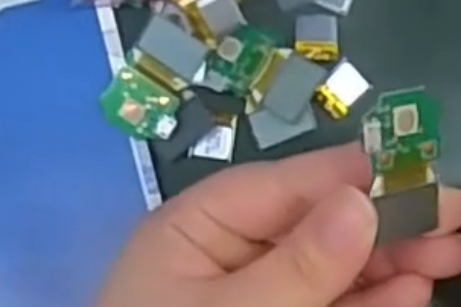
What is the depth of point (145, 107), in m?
0.302
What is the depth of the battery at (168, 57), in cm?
30.3
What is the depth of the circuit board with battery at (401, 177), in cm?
23.2
